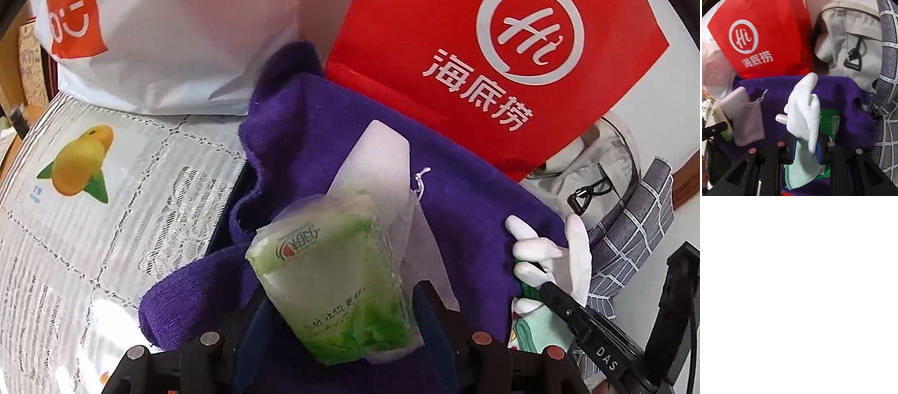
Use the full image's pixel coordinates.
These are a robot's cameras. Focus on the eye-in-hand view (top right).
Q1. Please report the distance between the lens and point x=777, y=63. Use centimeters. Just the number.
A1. 18.0

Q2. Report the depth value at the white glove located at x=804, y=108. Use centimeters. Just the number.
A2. 9.2

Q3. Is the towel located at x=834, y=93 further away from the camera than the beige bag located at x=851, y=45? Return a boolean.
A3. true

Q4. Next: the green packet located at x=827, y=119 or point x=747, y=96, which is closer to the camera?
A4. green packet located at x=827, y=119

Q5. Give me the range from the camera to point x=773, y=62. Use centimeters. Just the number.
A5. 17.8

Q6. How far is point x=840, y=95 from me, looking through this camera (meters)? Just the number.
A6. 0.155

